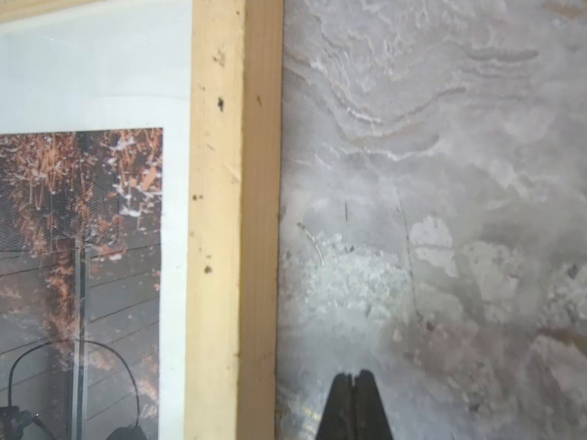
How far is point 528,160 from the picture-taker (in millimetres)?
86

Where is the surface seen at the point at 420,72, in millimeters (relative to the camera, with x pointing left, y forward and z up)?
(-36, 98, 39)

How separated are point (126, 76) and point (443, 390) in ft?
0.481

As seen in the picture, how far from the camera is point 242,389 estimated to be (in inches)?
4.63

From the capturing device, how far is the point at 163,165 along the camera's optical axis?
0.458 feet

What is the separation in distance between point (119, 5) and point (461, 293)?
15.3cm

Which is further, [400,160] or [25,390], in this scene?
[25,390]

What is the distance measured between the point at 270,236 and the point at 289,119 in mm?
36

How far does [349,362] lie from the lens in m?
0.117

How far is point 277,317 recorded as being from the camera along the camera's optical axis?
5.07 inches

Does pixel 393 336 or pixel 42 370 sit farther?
pixel 42 370

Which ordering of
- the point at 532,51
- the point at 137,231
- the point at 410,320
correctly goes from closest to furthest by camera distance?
the point at 532,51
the point at 410,320
the point at 137,231

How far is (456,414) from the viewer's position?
0.101 meters

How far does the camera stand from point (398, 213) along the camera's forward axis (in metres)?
0.105

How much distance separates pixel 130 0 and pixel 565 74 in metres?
0.147

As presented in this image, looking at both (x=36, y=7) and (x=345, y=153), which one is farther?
(x=36, y=7)

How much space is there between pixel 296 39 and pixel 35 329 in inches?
6.37

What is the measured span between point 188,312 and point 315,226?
4.5 cm

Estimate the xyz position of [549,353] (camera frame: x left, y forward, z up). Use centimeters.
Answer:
(-6.5, 8.7, -3.2)

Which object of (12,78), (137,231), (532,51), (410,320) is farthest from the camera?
(12,78)

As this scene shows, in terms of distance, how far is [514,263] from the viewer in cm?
9.0

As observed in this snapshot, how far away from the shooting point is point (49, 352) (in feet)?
0.592

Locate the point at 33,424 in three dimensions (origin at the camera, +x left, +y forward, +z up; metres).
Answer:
(0.109, 0.187, -0.081)
